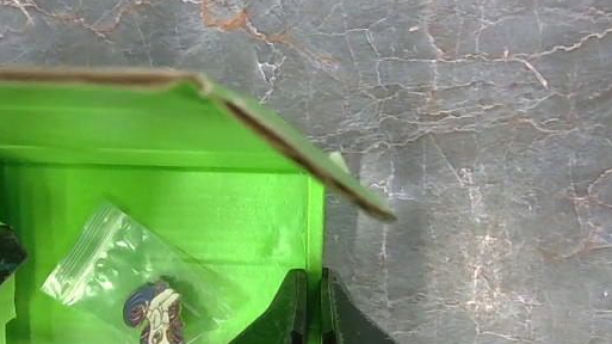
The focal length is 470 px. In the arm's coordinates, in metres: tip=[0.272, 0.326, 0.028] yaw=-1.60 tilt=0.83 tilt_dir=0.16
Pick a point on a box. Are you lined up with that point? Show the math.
Box: at (209, 170)
Spot straight below the gripper: (321, 274)
Error right in the image ≈ -0.037 m
Error up in the image ≈ 0.036 m
Image right, in the arm's axes = (cos(yaw), sin(yaw)) = (cos(-1.60), sin(-1.60)) = (-0.029, -1.000)
Image up, in the arm's axes = (-sin(yaw), cos(yaw)) = (1.000, -0.029)
Move = error right × image right + error up × image up = -0.037 × (-0.029, -1.000) + 0.036 × (1.000, -0.029) = (0.037, 0.036) m
New position = tip + move = (0.272, 0.326) + (0.037, 0.036) = (0.309, 0.362) m
Length of the move = √(0.037² + 0.036²) = 0.052 m
Lined up (within 0.02 m)? 0.052 ≥ 0.02, so no
